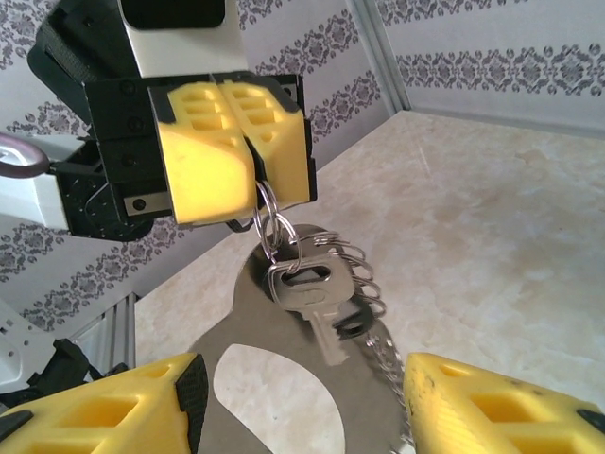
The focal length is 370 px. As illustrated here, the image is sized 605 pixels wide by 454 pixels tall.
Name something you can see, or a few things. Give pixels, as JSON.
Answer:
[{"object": "small round split ring", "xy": [268, 201]}]

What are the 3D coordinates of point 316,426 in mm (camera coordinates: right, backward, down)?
(13, -369, 194)

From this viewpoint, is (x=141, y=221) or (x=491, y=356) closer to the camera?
(x=141, y=221)

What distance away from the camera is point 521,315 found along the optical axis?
353 mm

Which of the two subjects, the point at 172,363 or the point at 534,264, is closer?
the point at 172,363

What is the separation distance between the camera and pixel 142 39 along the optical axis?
156 mm

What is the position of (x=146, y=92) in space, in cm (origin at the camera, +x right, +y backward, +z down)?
(-6.7, -15.9, -6.0)

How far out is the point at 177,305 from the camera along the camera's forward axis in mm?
668

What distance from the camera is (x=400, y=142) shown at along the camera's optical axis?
0.722 metres

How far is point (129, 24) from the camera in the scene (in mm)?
152

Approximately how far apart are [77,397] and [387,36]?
2.812 ft

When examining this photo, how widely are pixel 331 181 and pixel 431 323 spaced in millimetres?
404

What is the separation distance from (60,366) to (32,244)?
0.340 meters

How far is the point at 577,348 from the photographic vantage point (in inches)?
12.20

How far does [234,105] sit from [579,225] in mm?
416

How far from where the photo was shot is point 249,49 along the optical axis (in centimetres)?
70.9

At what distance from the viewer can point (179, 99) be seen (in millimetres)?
134

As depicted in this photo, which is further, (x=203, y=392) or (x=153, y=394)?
(x=203, y=392)
